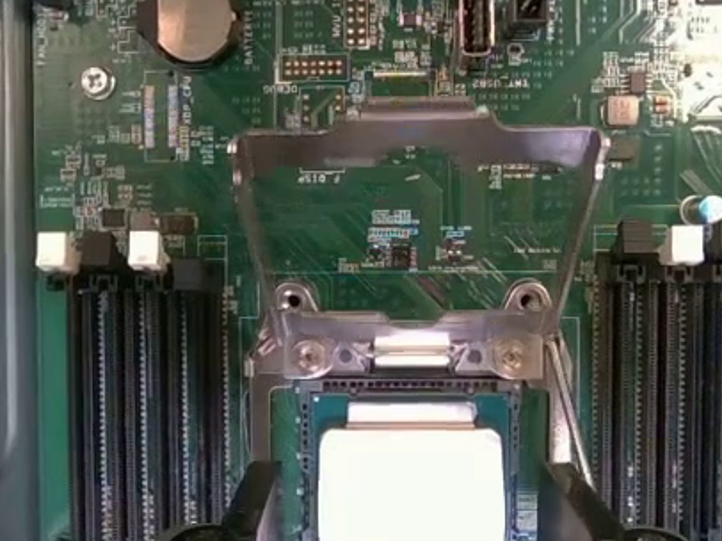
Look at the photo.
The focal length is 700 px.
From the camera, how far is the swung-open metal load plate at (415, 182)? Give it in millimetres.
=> About 166 mm.
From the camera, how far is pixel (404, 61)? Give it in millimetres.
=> About 165 mm.
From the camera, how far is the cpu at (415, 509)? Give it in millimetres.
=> About 161 mm.
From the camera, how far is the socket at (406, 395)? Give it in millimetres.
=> About 162 mm.
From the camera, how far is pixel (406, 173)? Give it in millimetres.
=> About 166 mm.
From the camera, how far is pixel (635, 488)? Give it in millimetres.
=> About 164 mm.
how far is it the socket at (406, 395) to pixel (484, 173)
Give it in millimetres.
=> About 55 mm.
